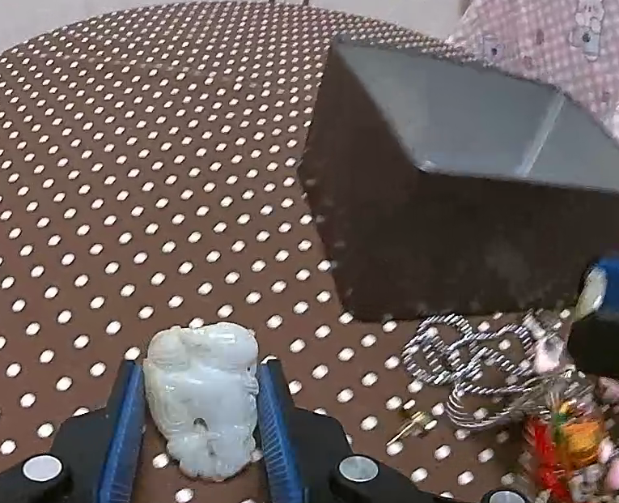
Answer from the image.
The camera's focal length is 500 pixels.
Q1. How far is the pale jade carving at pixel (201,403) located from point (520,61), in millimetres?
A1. approximately 1051 mm

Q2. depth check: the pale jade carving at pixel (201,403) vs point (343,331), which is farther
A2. point (343,331)

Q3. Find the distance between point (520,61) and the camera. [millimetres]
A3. approximately 942 mm

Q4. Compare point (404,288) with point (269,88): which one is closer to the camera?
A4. point (404,288)

